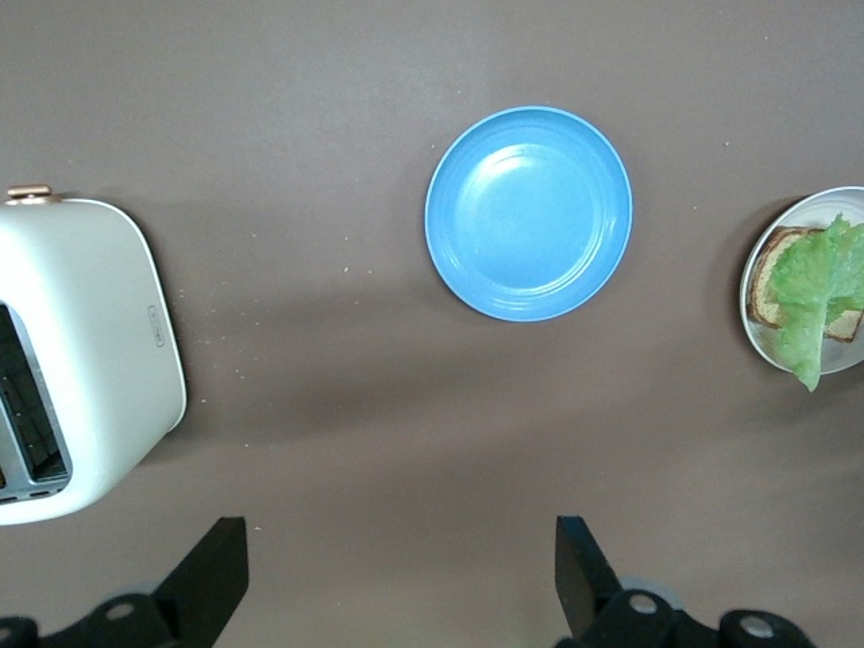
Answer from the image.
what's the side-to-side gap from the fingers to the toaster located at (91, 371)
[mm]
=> Left: 232 millimeters.
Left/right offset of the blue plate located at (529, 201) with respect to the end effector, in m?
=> Right: 0.099 meters.
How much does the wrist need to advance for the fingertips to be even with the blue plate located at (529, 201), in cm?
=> 35.0 centimeters.
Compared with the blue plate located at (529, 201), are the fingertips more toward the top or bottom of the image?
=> Bottom.
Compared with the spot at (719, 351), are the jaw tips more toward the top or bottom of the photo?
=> Bottom.
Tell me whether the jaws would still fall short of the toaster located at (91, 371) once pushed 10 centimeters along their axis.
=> Yes.
